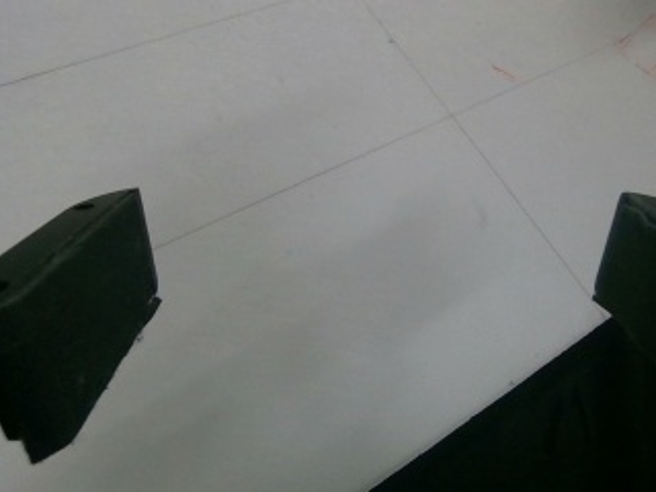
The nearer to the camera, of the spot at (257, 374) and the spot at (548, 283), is the spot at (257, 374).
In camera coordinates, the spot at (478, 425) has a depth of 15.1 cm.
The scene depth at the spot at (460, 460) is 14.7 cm.
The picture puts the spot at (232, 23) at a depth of 20.8 cm.
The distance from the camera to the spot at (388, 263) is 17.1 cm.
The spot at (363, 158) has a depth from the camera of 18.7 cm.
